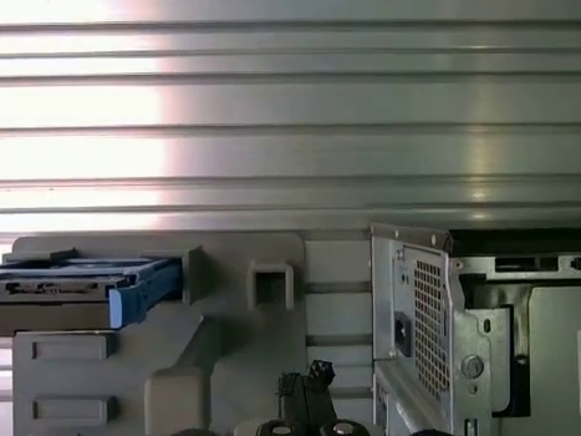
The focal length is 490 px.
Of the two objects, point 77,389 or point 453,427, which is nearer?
point 453,427

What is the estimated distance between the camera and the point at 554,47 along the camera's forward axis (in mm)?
379

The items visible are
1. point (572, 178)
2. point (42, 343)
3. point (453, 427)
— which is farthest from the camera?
point (572, 178)

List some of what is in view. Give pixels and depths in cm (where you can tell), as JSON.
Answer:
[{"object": "fixture", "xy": [163, 360]}, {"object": "disk", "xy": [51, 294], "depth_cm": 21.6}, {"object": "case wall", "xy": [417, 310], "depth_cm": 30.6}]

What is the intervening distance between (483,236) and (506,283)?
23mm

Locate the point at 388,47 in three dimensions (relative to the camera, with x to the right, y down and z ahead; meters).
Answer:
(0.075, -0.130, 0.374)

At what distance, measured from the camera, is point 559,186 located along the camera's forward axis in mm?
381

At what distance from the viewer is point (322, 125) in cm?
37.3

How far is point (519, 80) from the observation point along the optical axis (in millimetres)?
379

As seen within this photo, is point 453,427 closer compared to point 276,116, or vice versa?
point 453,427

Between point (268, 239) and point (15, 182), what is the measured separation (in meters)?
0.198

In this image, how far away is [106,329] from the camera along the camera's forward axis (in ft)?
0.702

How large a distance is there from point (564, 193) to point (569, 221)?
2.1cm

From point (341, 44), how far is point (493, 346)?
253 mm

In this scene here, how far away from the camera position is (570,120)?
15.00 inches

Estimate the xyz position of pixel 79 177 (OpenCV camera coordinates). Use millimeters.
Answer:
(-161, -31, 367)

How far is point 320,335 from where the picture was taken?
375 mm

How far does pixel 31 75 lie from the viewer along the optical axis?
14.38 inches
